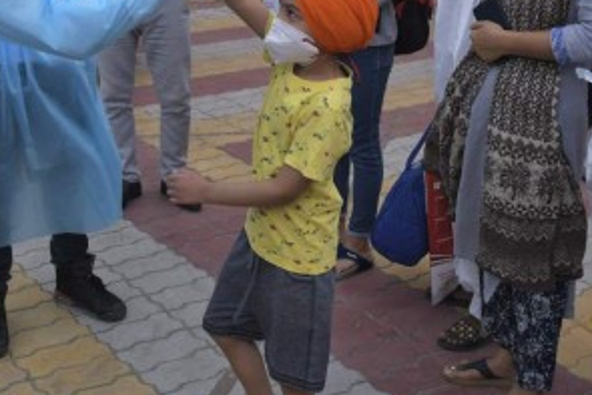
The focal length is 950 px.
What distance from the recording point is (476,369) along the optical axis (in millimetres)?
3181

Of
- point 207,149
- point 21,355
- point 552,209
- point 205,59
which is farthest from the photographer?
point 205,59

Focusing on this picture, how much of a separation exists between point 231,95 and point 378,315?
3009 millimetres

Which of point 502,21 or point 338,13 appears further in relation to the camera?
point 502,21

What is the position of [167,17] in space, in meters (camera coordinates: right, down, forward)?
(-0.59, -0.83, 4.26)

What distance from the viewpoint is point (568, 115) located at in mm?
2617

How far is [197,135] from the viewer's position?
5551 millimetres

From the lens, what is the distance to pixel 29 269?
13.0ft

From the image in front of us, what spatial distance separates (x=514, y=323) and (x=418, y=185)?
2.19ft

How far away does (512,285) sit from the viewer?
2.79m

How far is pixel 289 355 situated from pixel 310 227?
0.33m

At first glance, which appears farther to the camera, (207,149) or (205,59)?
(205,59)

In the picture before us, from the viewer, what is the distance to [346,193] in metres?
3.90

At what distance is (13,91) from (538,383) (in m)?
1.82

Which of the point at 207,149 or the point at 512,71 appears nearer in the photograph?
the point at 512,71

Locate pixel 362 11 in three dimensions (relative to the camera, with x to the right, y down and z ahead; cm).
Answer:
(16, -44, 221)

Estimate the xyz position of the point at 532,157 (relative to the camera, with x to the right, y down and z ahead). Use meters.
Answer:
(0.65, -0.11, 2.61)

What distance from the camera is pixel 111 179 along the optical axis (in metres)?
3.15

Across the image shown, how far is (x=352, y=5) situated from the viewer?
2185mm

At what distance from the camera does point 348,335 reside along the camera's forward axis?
11.4 feet

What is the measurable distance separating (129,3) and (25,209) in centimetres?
125

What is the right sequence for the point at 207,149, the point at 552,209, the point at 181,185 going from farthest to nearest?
the point at 207,149
the point at 552,209
the point at 181,185

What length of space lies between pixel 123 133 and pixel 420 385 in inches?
77.0
